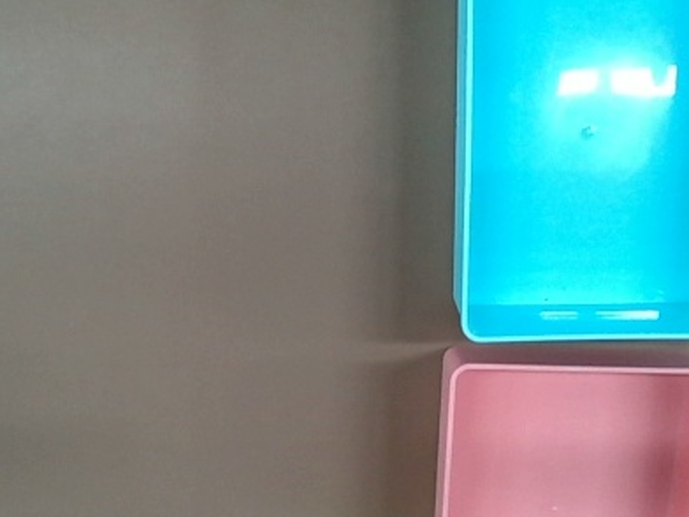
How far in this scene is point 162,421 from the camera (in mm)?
623

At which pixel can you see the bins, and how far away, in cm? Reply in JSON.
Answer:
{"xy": [587, 514], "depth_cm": 63.1}

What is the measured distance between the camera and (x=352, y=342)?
61.6 centimetres

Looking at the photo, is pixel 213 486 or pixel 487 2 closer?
pixel 487 2

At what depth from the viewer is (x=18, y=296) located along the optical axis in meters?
0.611

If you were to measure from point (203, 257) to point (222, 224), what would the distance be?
0.035 metres

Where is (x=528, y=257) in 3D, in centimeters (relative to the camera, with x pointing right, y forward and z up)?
(16.2, 61.1, 0.0)

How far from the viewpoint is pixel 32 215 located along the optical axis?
60.4 centimetres

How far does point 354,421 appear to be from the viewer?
2.045 ft

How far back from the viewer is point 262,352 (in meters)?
0.616

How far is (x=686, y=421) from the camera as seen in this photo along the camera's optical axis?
617 millimetres

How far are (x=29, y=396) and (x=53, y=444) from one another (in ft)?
0.169

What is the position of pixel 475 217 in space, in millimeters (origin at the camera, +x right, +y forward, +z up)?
(114, 608, 35)

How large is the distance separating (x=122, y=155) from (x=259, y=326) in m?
0.193

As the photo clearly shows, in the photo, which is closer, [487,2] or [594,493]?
[487,2]

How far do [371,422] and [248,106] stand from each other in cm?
30.4

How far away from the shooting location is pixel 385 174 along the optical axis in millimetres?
601
